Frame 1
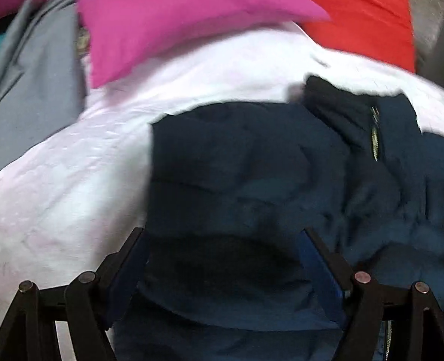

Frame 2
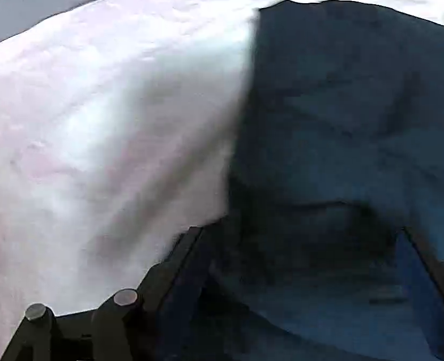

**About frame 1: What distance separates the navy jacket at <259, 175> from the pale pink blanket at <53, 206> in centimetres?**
about 23.1 centimeters

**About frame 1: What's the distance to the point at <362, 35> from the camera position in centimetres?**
about 41.5 centimeters

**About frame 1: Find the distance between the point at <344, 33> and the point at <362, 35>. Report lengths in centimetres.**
about 5.7 centimeters

